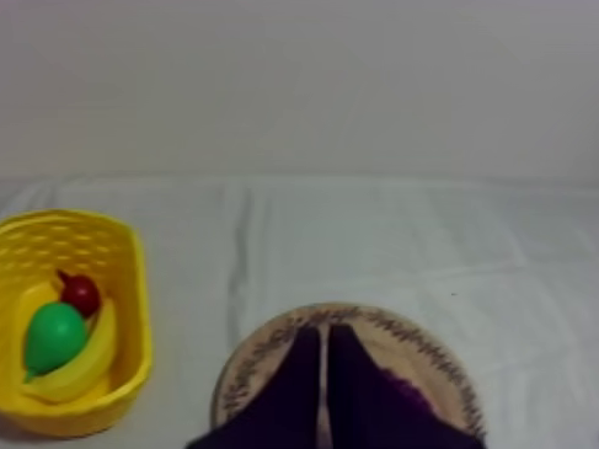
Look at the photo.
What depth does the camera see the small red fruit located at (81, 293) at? About 51.1 centimetres.
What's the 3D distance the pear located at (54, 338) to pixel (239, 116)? 41.4 centimetres or so.
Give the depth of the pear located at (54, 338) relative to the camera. Roughly 45.0 centimetres from the viewpoint.
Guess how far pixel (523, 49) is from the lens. Somewhere near 71.2 centimetres.
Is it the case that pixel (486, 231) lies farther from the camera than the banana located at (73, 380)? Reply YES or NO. YES
